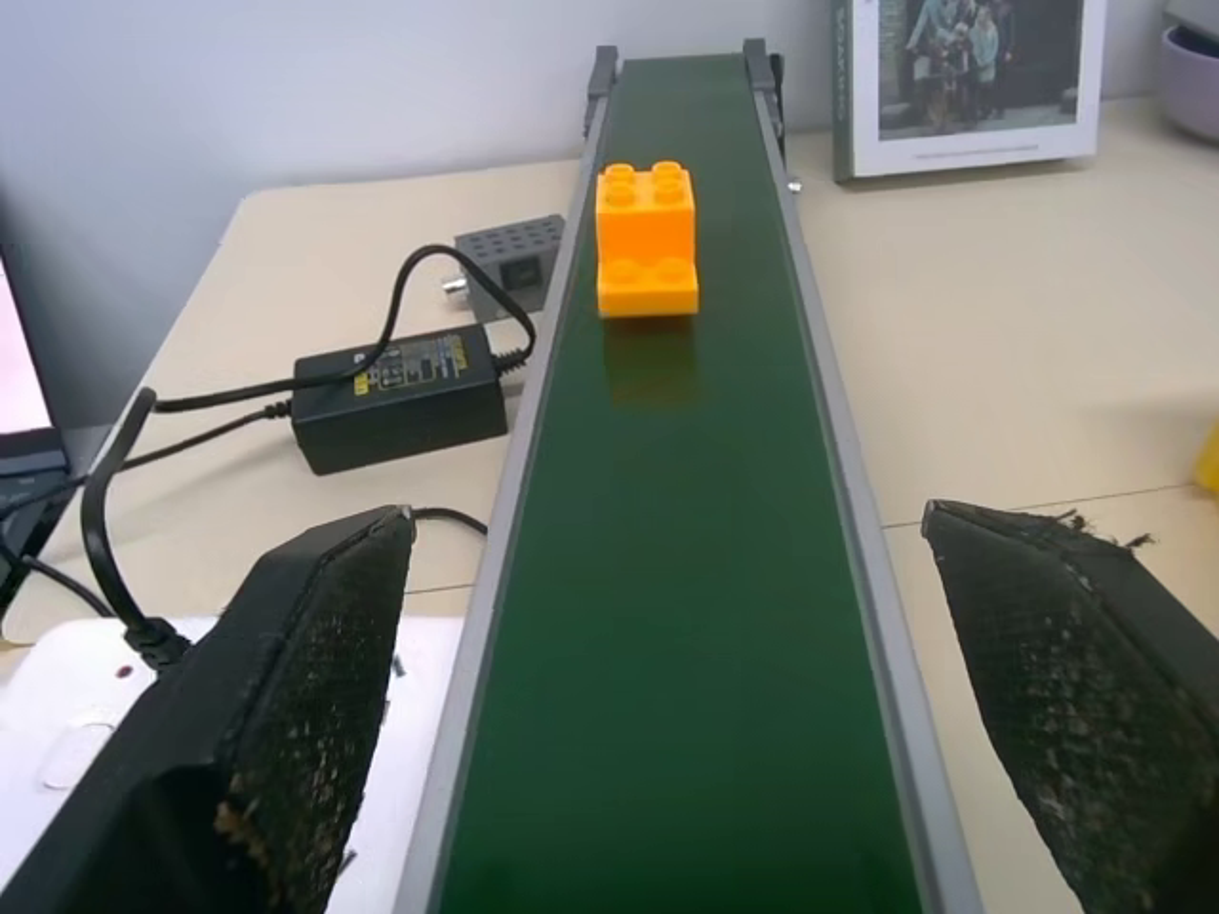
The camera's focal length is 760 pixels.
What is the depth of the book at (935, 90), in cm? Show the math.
Actual span ~ 17.5 cm
Edge pixels: (833, 90), (1099, 90)
Apparent span = 1099 - 833 = 266 px
Depth = focal length * actual span / apparent span = 760 * 17.5 / 266 = 50.0 cm
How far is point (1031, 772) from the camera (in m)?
0.078
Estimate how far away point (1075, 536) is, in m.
0.078
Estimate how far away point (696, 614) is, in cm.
17.6
